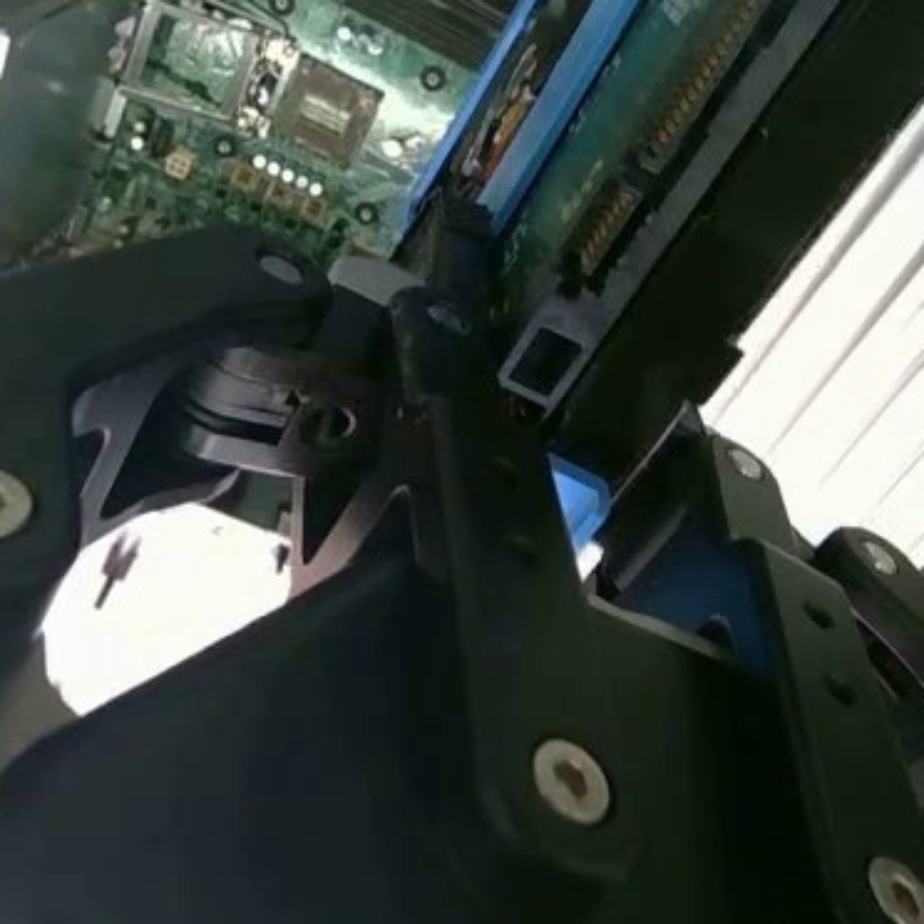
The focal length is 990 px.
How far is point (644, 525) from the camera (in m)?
0.125
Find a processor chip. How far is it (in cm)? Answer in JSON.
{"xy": [324, 110], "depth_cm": 46.0}
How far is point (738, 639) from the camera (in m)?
0.096
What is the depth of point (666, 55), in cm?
12.1
